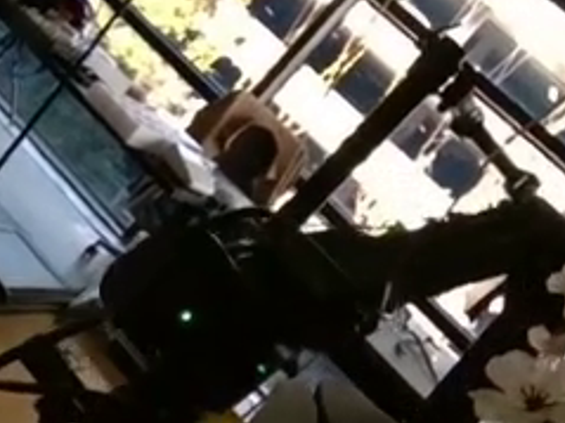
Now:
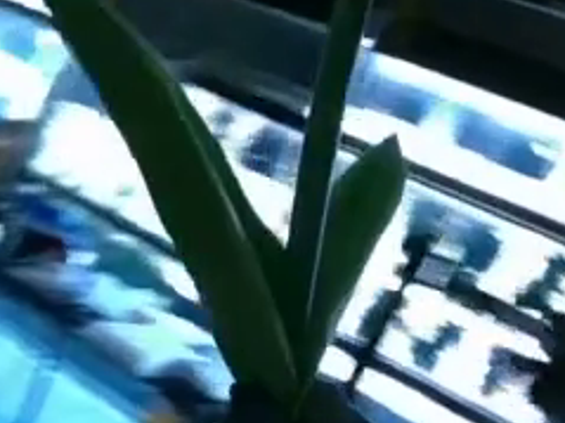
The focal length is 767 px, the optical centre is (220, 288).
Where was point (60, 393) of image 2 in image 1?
[22, 162]
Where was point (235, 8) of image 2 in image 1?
out of view
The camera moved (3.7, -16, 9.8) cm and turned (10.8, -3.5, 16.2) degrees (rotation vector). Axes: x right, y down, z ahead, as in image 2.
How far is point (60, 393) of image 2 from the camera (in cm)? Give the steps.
Match in image 1: (22, 162)
Lens distortion: small
Without the rotation = (22, 162) rotated by (-10.8, 3.5, -16.2) degrees = (65, 359)
Parallax in y = 359 - 393 = -34 px
Pixels from centre = 359 - 288 = 71 px
Depth = (focal length * move down - pixels from centre * move ahead) / parallax = (767 * (-16) - 71 * 9.8) / (-34) = (-12272 - 695.8) / (-34) = -12967.8 / (-34) = 381.4 cm
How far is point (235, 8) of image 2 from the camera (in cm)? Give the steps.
Match in image 1: out of view, so can't triangulate
Depth by eye ≈ 360.6 cm
